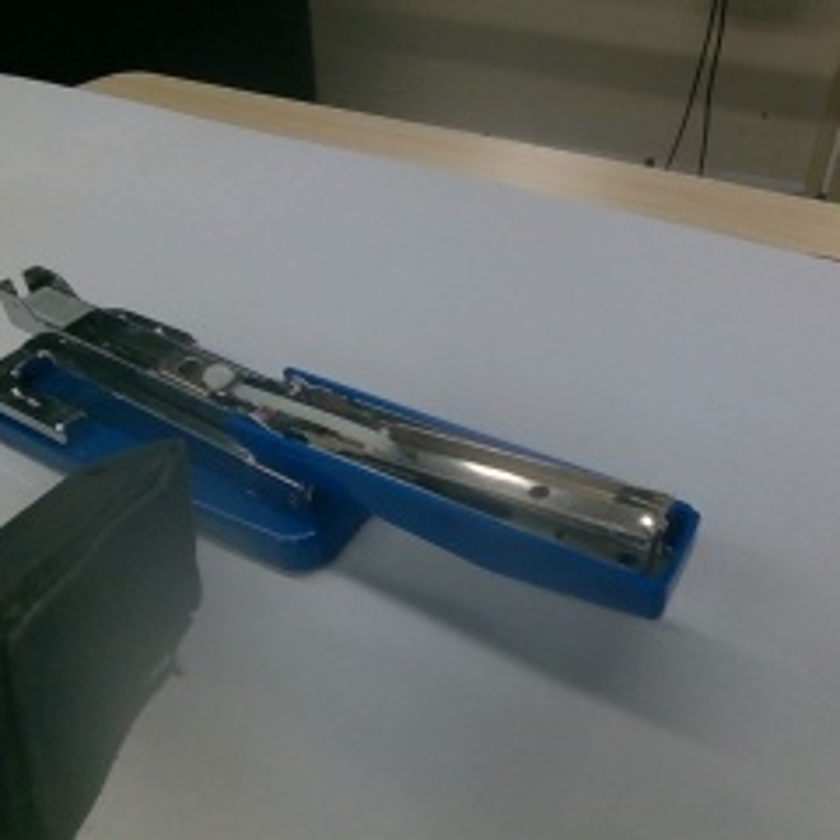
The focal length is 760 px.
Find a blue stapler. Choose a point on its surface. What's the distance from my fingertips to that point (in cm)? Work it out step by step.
Where the fingertips would meet: pixel (535, 463), depth ≈ 11.2 cm
Blue stapler: pixel (313, 456), depth ≈ 18.0 cm
Ahead = object depth − fingertip depth = 18.0 − 11.2 = 6.8 cm
Right of the fingertips ≈ -4.7 cm
Down from the fingertips ≈ 0.2 cm
Total distance = √(ahead² + right² + down²) = √(6.8² + (-4.7)² + 0.2²) = 8.3 cm
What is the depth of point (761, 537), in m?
0.20
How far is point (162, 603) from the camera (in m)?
0.08
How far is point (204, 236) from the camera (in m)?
0.33
